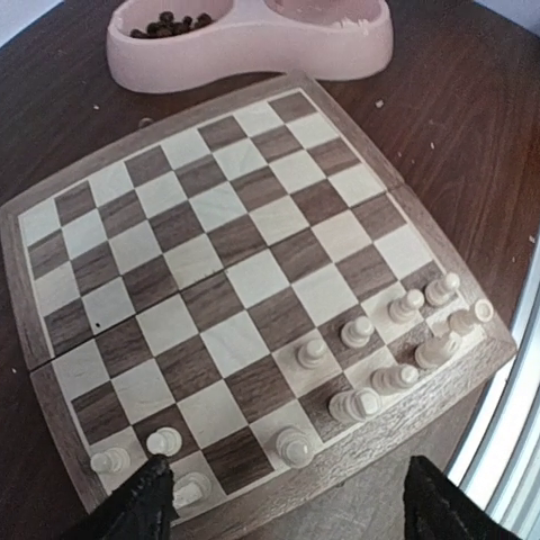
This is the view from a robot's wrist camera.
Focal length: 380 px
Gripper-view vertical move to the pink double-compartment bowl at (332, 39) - up
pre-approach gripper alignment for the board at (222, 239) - left by 1.7 in and up by 0.5 in
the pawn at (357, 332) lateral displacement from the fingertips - right by 1.4 in
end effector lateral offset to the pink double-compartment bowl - right by 1.5 in
